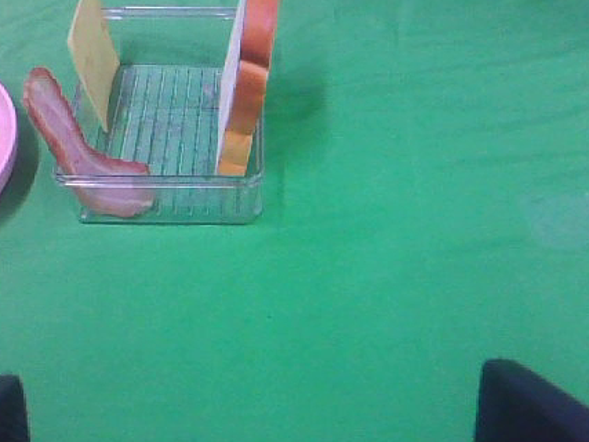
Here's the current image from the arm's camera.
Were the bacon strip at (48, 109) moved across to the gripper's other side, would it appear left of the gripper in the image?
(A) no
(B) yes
A
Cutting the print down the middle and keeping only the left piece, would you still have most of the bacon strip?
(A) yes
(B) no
A
